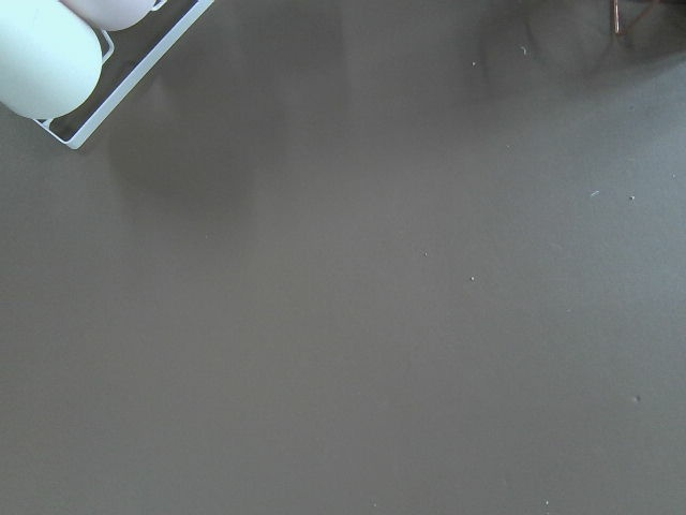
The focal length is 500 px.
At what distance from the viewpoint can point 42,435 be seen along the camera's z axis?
37.2 centimetres

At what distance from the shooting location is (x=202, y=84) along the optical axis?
1.351 feet

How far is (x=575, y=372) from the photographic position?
1.298 ft

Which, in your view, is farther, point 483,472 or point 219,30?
point 219,30

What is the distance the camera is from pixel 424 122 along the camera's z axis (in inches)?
16.38

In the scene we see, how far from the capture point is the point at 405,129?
415 millimetres

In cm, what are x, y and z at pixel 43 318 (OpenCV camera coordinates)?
(-23.1, 4.4, 38.3)

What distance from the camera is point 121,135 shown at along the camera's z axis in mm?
404

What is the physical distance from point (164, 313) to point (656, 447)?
0.40 meters

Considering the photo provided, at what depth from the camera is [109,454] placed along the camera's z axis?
373mm

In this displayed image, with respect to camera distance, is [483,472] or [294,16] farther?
[294,16]

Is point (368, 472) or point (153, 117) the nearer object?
point (368, 472)

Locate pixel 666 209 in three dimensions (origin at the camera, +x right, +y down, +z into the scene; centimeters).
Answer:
(27.0, -4.2, 41.6)

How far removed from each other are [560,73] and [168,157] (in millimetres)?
337

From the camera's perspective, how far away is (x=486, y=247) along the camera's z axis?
405mm

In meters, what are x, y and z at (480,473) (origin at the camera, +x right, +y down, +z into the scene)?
(0.105, 0.164, 0.383)

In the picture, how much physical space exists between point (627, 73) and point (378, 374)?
33.5cm

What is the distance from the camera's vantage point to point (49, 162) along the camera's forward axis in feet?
1.31

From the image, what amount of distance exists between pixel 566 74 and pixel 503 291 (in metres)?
0.20

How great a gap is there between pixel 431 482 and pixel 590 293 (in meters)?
0.20

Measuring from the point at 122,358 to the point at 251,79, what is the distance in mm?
246
